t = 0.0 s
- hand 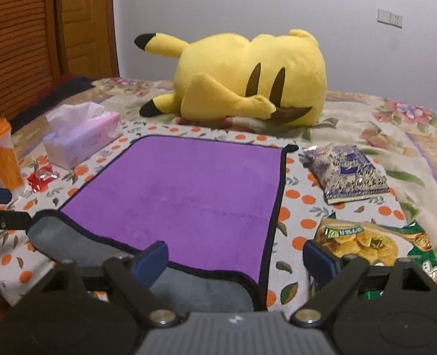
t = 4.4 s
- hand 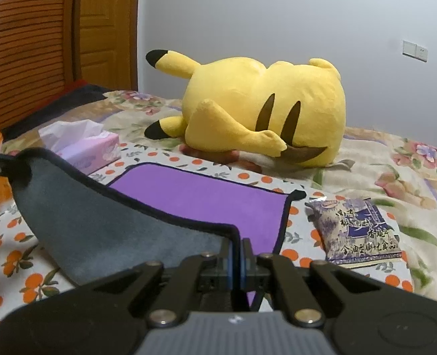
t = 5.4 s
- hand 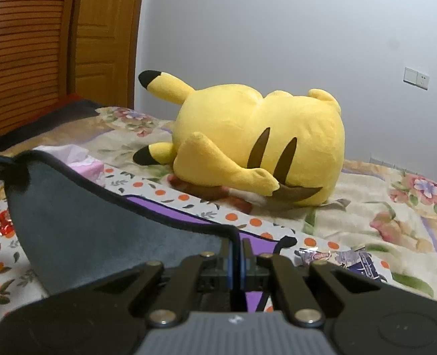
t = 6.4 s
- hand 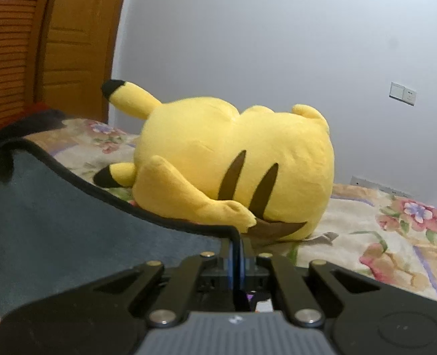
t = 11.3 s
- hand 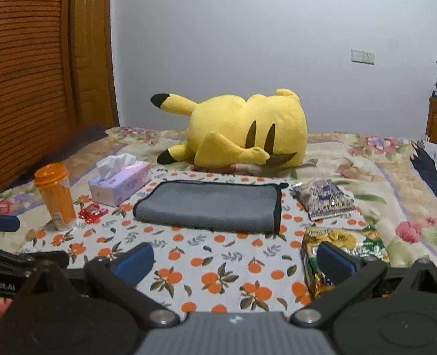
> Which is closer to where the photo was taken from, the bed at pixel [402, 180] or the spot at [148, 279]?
The spot at [148, 279].
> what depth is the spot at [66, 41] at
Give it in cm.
84.1 centimetres.
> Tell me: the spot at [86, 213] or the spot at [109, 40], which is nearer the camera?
The spot at [86, 213].
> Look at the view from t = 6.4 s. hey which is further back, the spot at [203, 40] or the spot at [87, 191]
The spot at [203, 40].
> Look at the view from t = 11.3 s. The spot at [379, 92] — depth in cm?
141.9 centimetres.
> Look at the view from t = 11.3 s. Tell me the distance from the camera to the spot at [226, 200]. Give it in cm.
54.6 centimetres.
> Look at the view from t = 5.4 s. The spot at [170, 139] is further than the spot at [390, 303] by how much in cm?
76.1 centimetres.
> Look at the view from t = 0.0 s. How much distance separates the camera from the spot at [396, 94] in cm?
124.4 centimetres.
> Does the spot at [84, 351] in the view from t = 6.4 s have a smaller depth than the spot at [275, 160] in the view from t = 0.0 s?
Yes.
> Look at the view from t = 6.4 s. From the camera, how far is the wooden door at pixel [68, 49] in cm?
123.7 centimetres.
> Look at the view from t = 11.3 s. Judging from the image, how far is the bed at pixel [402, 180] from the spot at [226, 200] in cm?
57.4 centimetres.
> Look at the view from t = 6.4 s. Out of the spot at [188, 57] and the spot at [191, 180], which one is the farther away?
The spot at [188, 57].
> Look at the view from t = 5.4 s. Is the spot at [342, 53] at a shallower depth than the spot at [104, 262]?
No.
